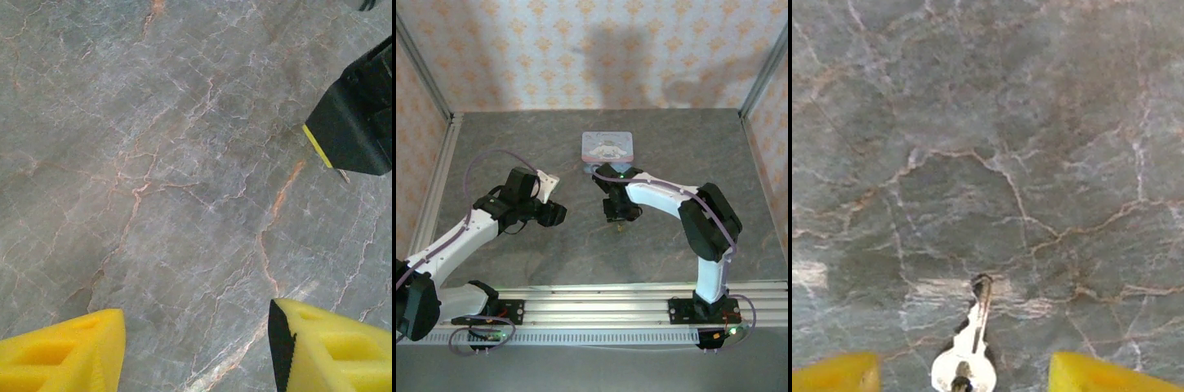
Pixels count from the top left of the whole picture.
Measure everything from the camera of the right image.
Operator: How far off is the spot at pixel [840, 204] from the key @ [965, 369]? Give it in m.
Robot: 0.046 metres.
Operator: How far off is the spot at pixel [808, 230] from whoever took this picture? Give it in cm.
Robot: 10.3 centimetres.
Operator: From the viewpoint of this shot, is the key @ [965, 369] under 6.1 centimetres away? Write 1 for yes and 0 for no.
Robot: 0
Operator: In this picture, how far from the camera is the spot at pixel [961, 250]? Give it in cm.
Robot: 10.5 centimetres.
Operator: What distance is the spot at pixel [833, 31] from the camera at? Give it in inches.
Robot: 3.5 inches.
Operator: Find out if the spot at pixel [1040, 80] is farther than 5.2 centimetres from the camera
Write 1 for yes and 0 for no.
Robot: 1
